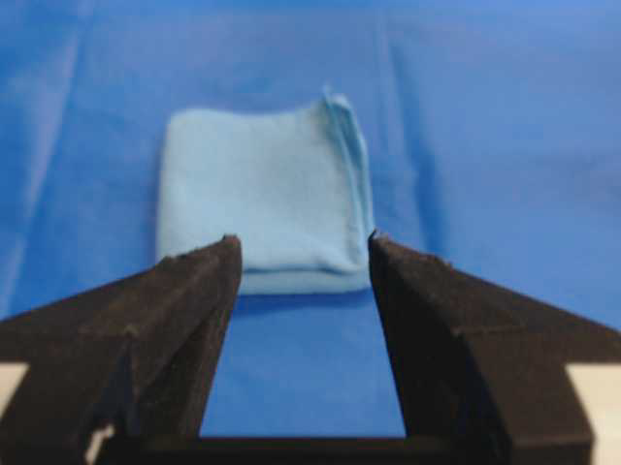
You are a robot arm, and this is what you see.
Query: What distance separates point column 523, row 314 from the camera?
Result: 4.0 in
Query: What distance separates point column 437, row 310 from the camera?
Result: 4.1 in
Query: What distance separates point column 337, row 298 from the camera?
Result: 15.2 in
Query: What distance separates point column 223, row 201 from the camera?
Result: 16.6 in
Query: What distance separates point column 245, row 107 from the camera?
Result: 19.0 in
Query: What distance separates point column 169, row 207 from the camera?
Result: 16.3 in
